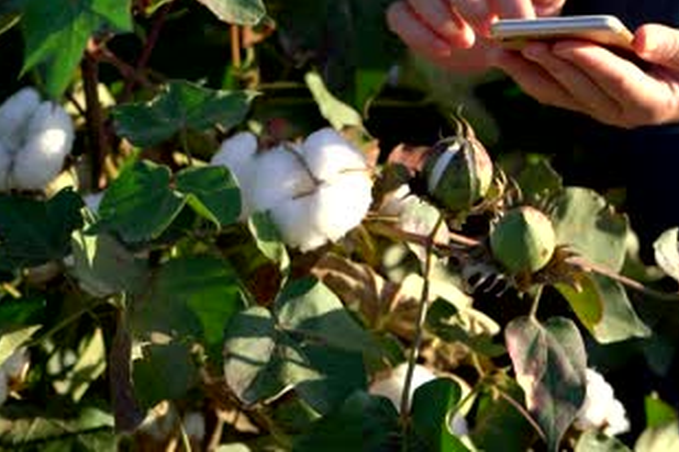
### Depth of the cotton plant stem at pixel (420, 325) from the viewer (metres)?
1.45 metres

### The smartphone is how far from the camera (metres)?
1.51 metres

### How far away from the viewer does the point at (317, 224) sit (metres)?
1.51 metres

### what depth is the point at (447, 172) at
Use metres.
1.40 metres

### i need the depth for the point at (42, 42)
Use metres.
1.32 metres

### how about the point at (56, 25), is it farther than 0.8 metres from the camera
Yes or no?
yes

